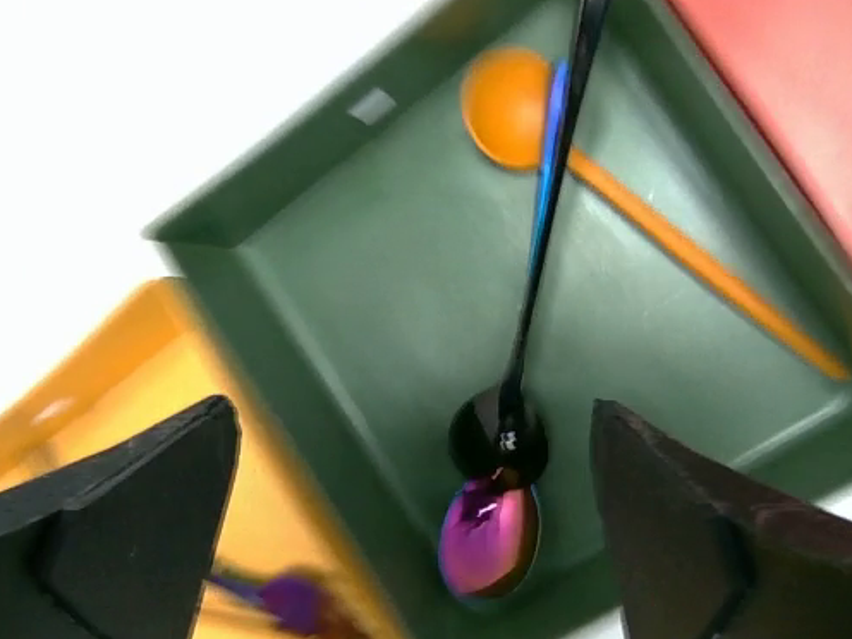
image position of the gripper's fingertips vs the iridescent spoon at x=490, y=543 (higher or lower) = higher
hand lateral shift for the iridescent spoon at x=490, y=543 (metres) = right: 0.026
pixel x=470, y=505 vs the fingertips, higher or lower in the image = lower
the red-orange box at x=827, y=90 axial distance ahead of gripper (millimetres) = 144
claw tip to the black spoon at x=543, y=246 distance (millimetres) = 134
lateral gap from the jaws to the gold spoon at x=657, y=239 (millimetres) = right: 89
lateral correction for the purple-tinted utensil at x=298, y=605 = left
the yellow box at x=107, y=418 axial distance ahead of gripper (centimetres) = 9.2
